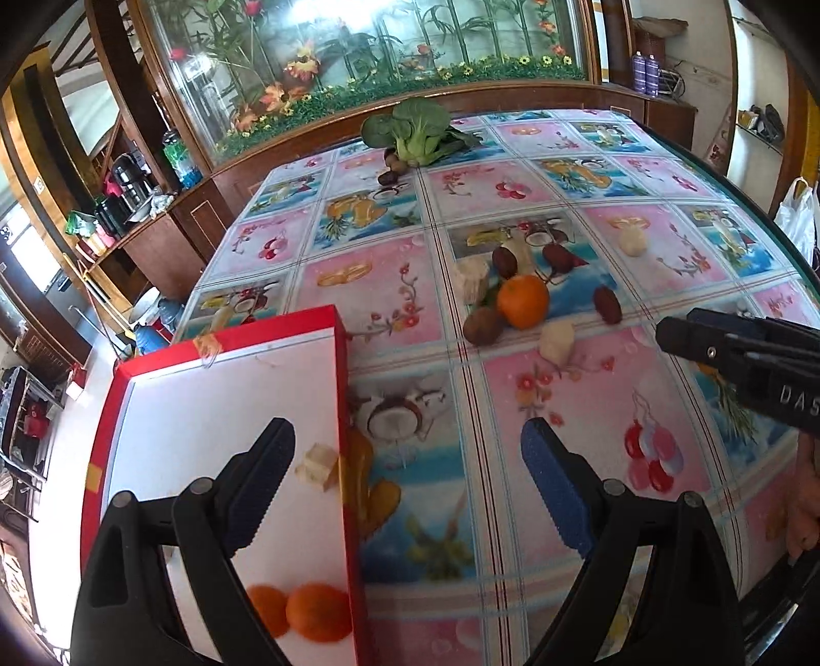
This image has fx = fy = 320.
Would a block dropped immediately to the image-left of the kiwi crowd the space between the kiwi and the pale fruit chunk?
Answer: yes
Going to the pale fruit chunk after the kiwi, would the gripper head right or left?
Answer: left
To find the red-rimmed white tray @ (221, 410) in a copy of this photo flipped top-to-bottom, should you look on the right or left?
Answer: left
